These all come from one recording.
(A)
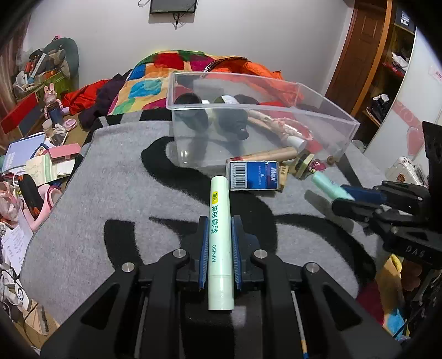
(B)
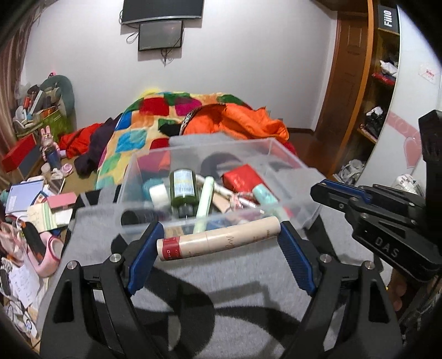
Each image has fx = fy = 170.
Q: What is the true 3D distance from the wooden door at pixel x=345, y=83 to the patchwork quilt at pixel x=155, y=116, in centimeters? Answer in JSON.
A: {"answer_cm": 218.3}
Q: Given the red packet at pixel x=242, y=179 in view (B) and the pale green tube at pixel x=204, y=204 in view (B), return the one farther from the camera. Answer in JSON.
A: {"answer": "red packet"}
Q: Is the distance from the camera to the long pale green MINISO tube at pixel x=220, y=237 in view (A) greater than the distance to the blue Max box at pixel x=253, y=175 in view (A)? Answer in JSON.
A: {"answer": false}
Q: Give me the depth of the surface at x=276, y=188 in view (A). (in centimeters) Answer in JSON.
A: {"answer_cm": 15.7}
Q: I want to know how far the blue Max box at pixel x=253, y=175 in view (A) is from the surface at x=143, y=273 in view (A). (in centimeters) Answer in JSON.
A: {"answer_cm": 12.5}
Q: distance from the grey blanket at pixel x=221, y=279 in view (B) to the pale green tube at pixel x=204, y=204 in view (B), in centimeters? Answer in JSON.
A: {"answer_cm": 10.4}
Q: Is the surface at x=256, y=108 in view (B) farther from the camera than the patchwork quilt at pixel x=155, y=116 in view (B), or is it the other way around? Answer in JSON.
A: {"answer": "surface at x=256, y=108 in view (B)"}
